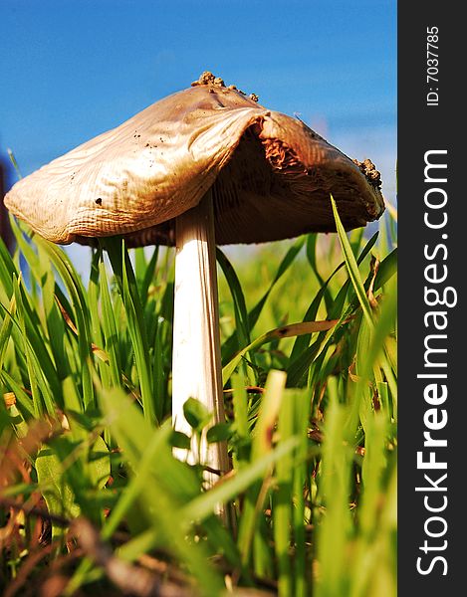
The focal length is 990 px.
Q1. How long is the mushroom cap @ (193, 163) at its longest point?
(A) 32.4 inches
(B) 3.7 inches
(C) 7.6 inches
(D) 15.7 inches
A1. B

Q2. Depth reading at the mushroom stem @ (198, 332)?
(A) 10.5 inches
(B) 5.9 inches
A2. A

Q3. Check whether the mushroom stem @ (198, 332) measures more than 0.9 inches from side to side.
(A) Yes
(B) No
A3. B

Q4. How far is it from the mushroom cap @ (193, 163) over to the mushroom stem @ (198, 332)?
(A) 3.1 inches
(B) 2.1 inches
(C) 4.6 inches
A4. B

